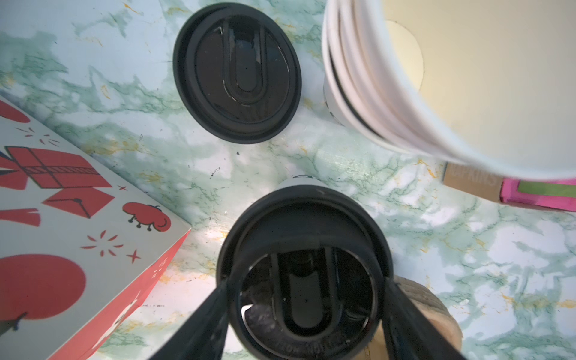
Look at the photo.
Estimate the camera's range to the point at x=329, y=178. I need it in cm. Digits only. 20.4
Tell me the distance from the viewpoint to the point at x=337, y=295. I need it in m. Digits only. 0.088
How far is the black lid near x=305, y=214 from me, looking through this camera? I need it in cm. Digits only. 8.9
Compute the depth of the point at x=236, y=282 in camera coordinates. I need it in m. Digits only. 0.081
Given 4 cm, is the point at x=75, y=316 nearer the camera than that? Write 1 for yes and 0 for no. 0
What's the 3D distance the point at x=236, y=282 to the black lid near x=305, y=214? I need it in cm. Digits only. 3.8
